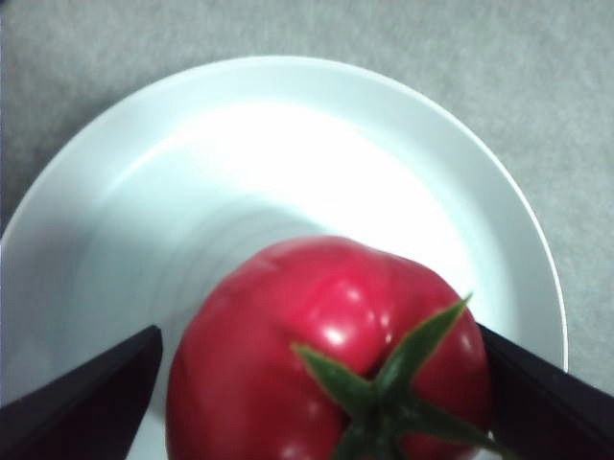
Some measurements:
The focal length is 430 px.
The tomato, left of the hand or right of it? left
